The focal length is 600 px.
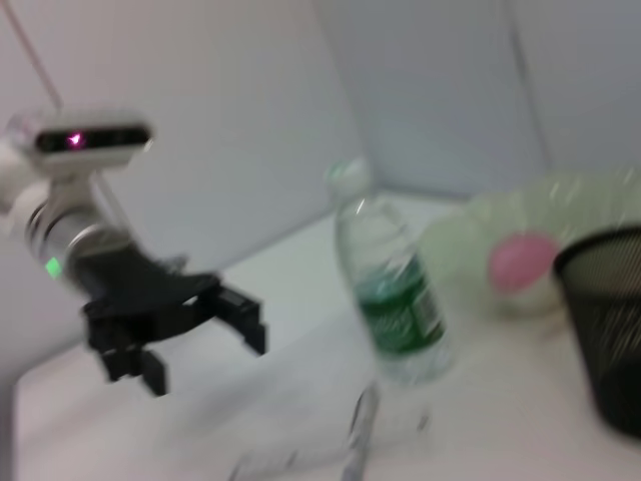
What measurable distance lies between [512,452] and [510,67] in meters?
0.400

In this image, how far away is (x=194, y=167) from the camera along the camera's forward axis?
86.3 cm

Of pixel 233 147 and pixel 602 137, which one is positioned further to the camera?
pixel 233 147

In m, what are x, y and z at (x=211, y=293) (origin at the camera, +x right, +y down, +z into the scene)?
(-0.082, 0.036, 0.431)

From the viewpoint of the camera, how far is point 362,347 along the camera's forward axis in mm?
547

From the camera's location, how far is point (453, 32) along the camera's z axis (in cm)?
66.7

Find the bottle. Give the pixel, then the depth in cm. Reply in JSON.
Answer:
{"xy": [391, 291], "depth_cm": 43.4}

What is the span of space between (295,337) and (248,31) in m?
0.470

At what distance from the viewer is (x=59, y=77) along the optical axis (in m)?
0.766

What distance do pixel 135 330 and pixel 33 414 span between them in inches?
14.11

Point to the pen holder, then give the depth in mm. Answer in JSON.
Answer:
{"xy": [606, 321], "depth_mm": 310}

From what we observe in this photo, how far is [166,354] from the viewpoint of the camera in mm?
693

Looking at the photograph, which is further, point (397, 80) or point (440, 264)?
point (397, 80)

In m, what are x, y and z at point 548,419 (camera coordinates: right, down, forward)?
(0.138, 0.111, 0.383)

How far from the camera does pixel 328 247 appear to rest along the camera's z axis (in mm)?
834

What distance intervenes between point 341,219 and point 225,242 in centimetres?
49.4

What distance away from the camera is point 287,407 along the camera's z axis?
50.2cm

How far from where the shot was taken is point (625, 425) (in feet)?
1.106
